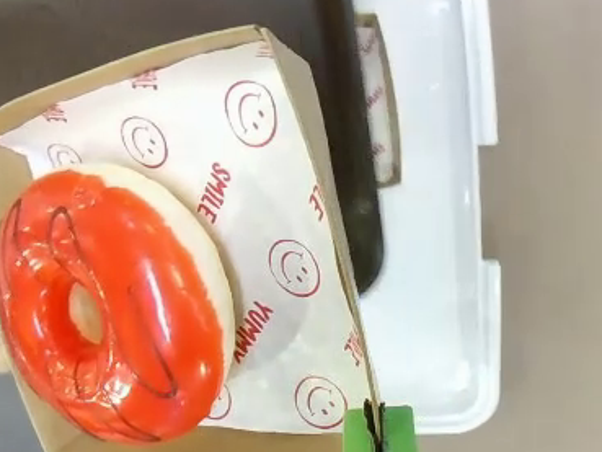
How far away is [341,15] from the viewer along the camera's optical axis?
0.750 feet

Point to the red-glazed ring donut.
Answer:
(113, 302)

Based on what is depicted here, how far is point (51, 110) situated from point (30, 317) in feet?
0.220

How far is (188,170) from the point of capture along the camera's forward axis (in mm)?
169

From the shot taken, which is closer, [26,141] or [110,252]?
[110,252]

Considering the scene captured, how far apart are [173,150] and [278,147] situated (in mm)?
33

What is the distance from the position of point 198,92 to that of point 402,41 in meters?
0.302

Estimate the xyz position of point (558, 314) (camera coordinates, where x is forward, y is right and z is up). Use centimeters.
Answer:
(49.7, 23.3, -7.7)

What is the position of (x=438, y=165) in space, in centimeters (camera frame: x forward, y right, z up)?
(46.0, 10.8, 4.9)

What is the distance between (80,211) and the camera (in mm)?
153

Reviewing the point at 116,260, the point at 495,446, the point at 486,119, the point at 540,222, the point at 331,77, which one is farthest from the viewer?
the point at 495,446

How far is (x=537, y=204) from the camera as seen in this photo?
1.521 feet

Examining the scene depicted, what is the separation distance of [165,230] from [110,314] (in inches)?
1.09

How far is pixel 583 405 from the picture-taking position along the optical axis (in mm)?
529

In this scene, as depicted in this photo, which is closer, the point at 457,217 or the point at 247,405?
the point at 247,405

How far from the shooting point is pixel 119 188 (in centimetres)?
15.7

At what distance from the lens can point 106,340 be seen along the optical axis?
0.517ft

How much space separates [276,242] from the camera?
0.166 metres
